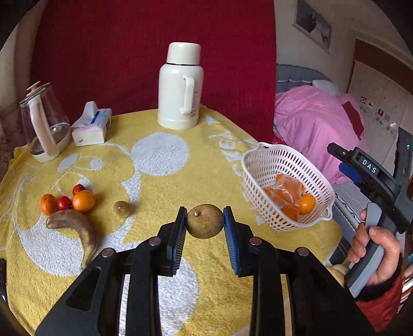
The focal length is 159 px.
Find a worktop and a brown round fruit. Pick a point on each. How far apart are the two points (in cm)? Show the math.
Worktop: pixel (160, 155), depth ≈ 33.3 cm
Brown round fruit: pixel (204, 220), depth ≈ 10.7 cm
Offset in the image plane ≈ 11.7 cm
Depth offset = 33.3 - 10.7 = 22.6 cm
Straight-line distance = √(offset in the image plane² + depth offset²) = √(11.7² + 22.6²) = 25.4 cm
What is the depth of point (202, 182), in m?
0.30
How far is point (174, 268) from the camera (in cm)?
6.8
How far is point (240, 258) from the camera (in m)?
0.07
